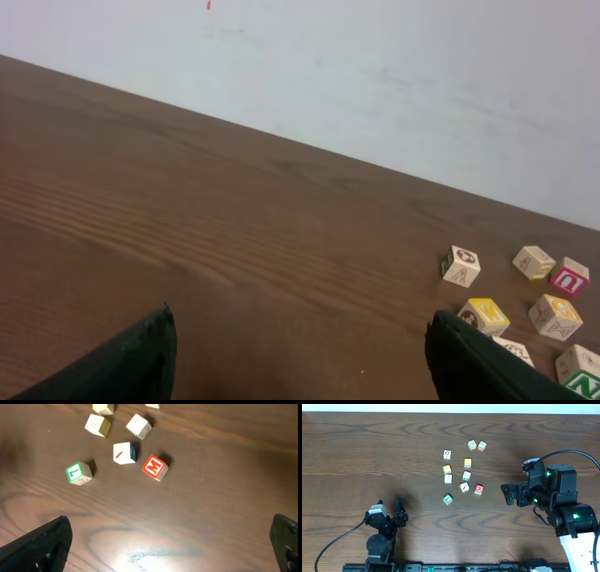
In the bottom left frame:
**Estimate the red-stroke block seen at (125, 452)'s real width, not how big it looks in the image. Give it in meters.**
Probably around 0.040m.

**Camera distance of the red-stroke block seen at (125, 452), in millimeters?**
Around 345mm.

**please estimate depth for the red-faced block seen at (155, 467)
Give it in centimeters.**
The camera is 32.6cm from the red-faced block seen at (155, 467).

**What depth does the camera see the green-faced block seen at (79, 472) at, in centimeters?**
35.1cm or so.

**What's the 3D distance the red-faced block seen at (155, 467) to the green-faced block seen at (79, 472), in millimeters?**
Close to 136mm.

